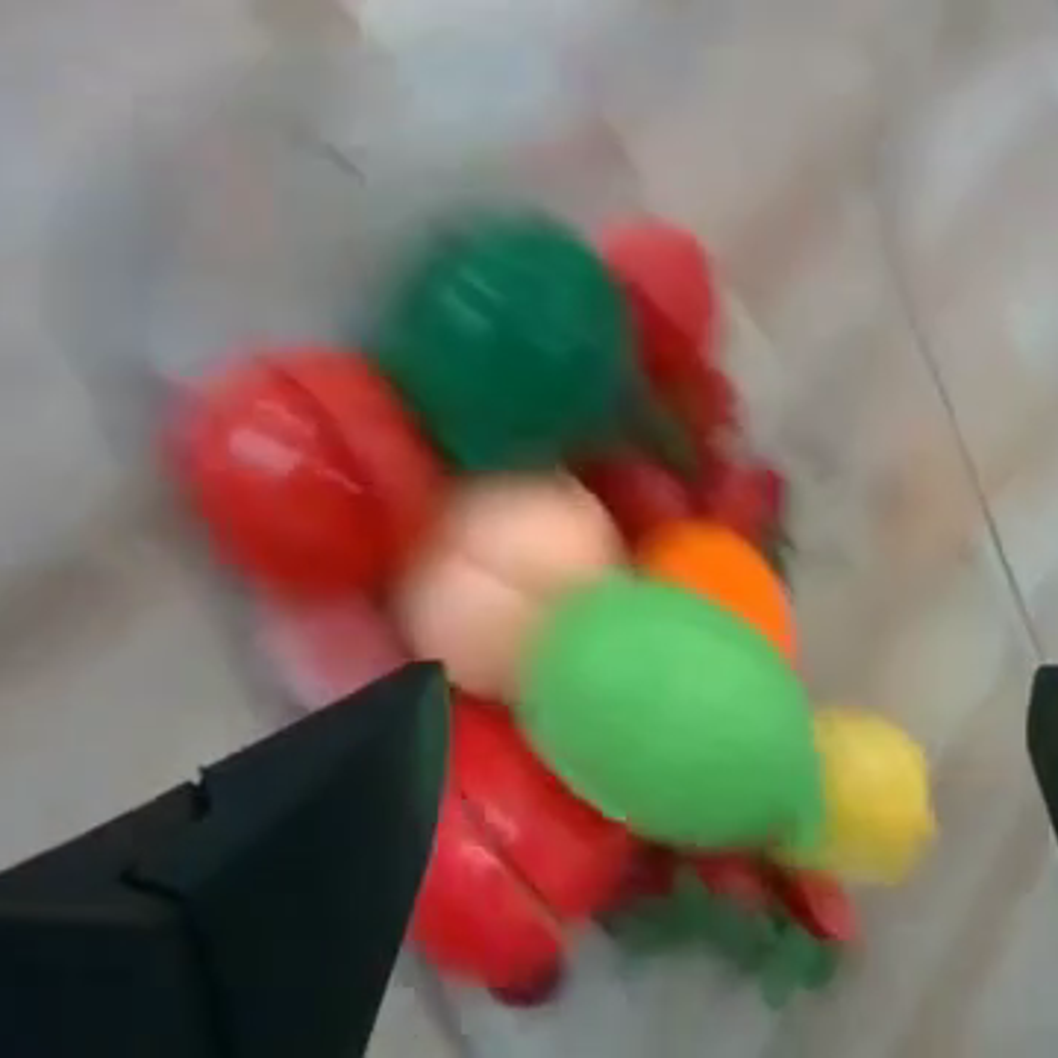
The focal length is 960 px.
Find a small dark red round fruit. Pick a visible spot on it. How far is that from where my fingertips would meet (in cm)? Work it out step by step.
Where the fingertips would meet: pixel (745, 705), depth ~ 11.0 cm
Small dark red round fruit: pixel (307, 468), depth ~ 18.9 cm
Forward = object depth - fingertip depth = 18.9 - 11.0 = 7.9 cm
Right of the fingertips ~ -8.0 cm
Down from the fingertips ~ -3.3 cm
Total distance = sqrt(forward**2 + right**2 + down**2) = sqrt(7.9**2 + (-8.0)**2 + (-3.3)**2) = 11.7 cm
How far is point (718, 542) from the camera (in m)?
0.254
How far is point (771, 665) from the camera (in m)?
0.207
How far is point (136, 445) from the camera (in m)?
0.219
